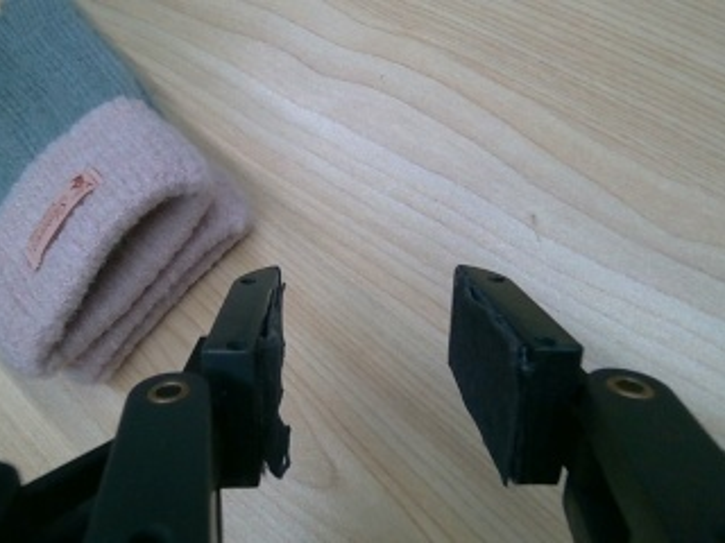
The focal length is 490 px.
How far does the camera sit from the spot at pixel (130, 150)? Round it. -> It's roughly 14 cm from the lens.
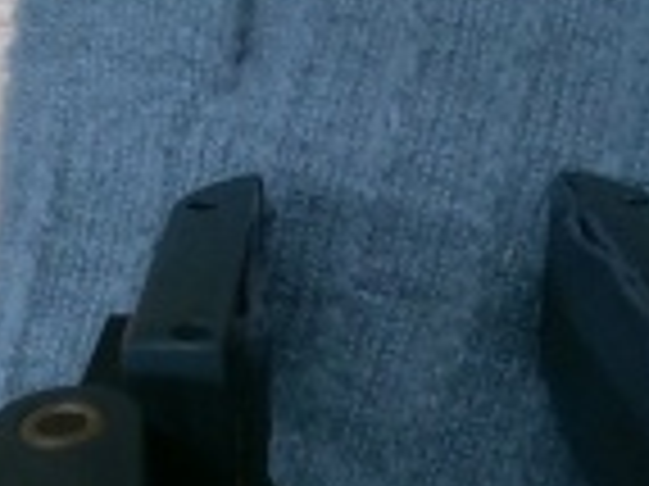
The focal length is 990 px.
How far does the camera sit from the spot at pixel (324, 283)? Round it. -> It's roughly 10 cm from the lens.
